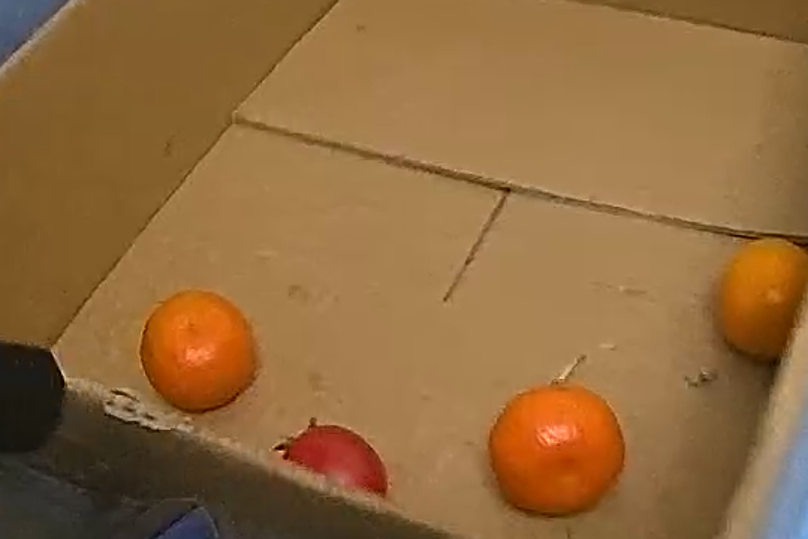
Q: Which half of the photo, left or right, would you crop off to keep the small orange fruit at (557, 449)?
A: left
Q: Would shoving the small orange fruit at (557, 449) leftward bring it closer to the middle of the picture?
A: yes
